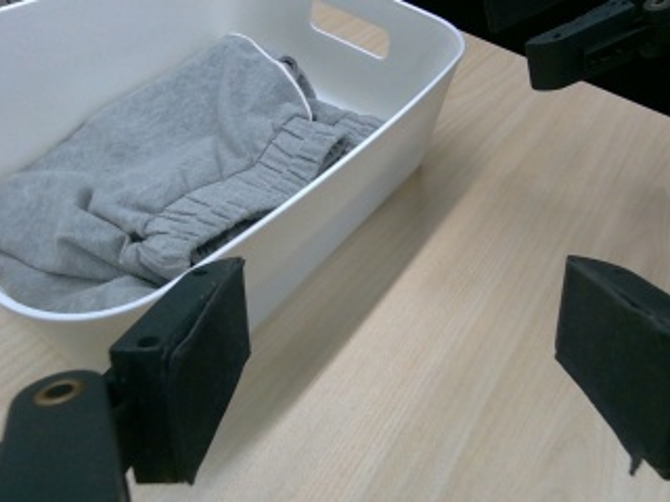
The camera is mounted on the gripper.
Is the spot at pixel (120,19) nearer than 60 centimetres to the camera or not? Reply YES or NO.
YES.
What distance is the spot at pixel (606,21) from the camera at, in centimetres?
16.6 centimetres.
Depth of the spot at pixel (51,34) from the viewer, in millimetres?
272 millimetres.
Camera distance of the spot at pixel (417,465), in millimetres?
209 millimetres.
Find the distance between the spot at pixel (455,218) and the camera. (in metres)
0.307 metres.
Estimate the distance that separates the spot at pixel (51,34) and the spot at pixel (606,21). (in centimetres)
28.9 centimetres.
